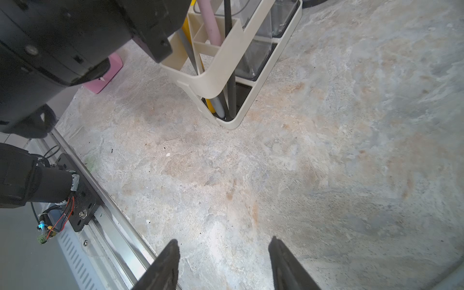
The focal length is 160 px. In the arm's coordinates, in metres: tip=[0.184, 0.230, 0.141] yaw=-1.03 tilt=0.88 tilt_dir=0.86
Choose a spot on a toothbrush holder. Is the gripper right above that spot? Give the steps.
Toothbrush holder: pixel (218, 77)
Spot straight below the gripper: (261, 231)
Error right in the picture ≈ -0.019 m
Error up in the picture ≈ 0.149 m
Picture right, in the arm's axes = (cos(yaw), sin(yaw)) = (cos(-1.03), sin(-1.03)) = (0.515, -0.857)
Picture up, in the arm's axes = (-sin(yaw), cos(yaw)) = (0.857, 0.515)
Move = error right × picture right + error up × picture up = -0.019 × (0.515, -0.857) + 0.149 × (0.857, 0.515) = (0.118, 0.093) m
Goal = tip + move = (0.184, 0.230) + (0.118, 0.093) = (0.302, 0.323) m
Length of the move = √(0.118² + 0.093²) = 0.150 m
Lined up (within 0.02 m)? 0.150 ≥ 0.02, so no
